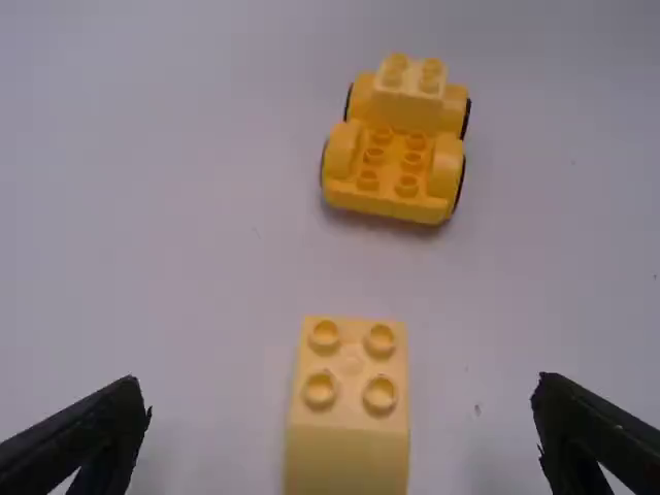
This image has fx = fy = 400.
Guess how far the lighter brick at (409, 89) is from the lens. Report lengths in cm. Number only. 17.7
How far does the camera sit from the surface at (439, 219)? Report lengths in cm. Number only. 16.1
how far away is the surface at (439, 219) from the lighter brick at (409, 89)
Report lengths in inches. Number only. 2.4
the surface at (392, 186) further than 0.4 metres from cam nope
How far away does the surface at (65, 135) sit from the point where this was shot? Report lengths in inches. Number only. 8.6
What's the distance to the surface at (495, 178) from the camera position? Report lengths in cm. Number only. 20.0
